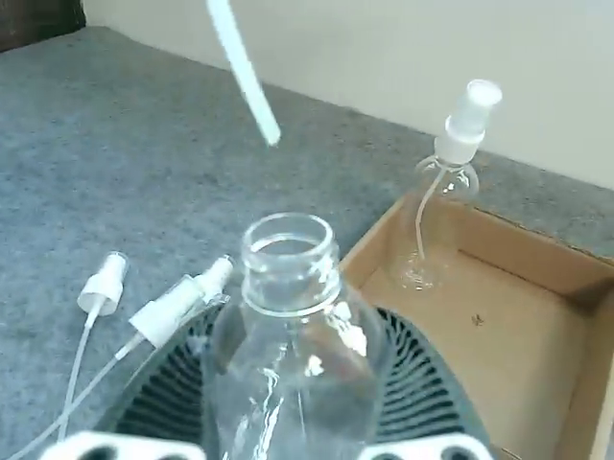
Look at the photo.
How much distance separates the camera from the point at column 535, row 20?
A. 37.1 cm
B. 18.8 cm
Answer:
A. 37.1 cm
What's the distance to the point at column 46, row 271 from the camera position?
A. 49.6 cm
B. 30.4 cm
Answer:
B. 30.4 cm
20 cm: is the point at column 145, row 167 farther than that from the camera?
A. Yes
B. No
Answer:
A. Yes
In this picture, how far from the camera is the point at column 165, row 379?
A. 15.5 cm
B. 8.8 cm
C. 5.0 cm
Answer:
B. 8.8 cm
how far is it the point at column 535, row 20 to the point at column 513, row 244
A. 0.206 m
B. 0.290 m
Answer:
A. 0.206 m
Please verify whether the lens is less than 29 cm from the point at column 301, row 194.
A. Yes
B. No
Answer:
B. No
